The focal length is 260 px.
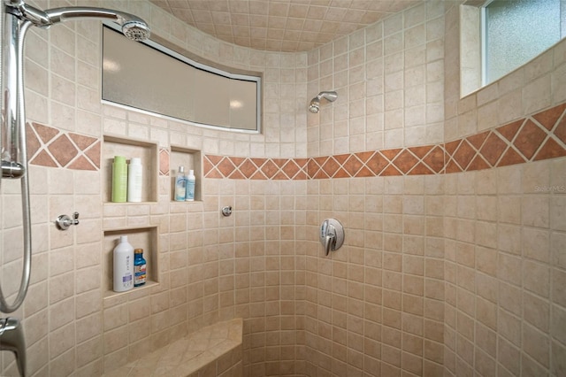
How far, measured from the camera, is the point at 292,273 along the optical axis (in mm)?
1821

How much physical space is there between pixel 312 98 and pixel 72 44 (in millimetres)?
1287

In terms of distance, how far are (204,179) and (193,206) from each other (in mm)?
186

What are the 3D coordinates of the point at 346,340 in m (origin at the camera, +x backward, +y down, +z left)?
(-1.61, 0.96, -0.40)

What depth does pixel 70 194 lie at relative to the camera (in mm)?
1074

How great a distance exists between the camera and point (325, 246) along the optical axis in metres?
1.66

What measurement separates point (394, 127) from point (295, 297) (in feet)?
4.25

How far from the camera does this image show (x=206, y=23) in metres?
1.52

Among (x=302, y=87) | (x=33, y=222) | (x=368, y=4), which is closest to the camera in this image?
(x=33, y=222)

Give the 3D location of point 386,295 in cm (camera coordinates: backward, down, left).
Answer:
(-147, 61, -60)

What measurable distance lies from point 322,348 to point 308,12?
2.09 metres

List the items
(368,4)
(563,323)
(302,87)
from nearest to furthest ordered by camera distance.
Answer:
1. (563,323)
2. (368,4)
3. (302,87)

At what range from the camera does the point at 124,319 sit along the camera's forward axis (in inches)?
50.2

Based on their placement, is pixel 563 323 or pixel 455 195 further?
pixel 455 195

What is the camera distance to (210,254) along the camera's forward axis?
1.65m

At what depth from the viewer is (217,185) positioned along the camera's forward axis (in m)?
1.67

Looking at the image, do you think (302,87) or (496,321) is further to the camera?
(302,87)

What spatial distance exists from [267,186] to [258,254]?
48 centimetres

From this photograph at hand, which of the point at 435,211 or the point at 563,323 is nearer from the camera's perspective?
the point at 563,323

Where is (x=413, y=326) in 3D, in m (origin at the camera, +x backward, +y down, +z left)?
(-1.40, 0.75, -0.71)

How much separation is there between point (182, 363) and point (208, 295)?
0.39m

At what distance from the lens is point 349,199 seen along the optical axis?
1.62 metres

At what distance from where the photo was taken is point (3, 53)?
2.24 ft
